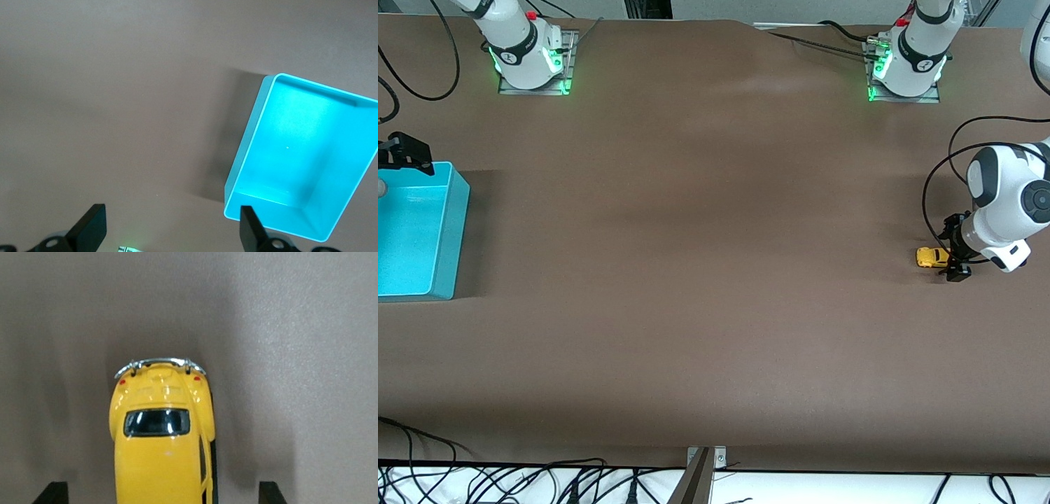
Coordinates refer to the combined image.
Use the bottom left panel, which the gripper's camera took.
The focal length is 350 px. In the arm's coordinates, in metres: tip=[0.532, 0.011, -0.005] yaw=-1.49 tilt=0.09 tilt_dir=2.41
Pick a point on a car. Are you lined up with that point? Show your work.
Car: at (164, 481)
Going straight down, the gripper lands at: (164, 490)
Gap right in the picture ≈ 0.005 m
Gap up in the picture ≈ 0.023 m
Picture right, in the arm's axes = (cos(yaw), sin(yaw)) = (cos(-1.49), sin(-1.49)) = (0.081, -0.997)
Picture up, in the arm's axes = (-sin(yaw), cos(yaw)) = (0.997, 0.081)
Move = gap right × picture right + gap up × picture up = 0.005 × (0.081, -0.997) + 0.023 × (0.997, 0.081) = (0.023, -0.003) m
Goal = tip + move = (0.532, 0.011) + (0.023, -0.003) = (0.555, 0.008) m
Length of the move = √(0.023² + (-0.003)²) = 0.023 m
Lined up (within 0.02 m)? 0.023 ≥ 0.02, so no
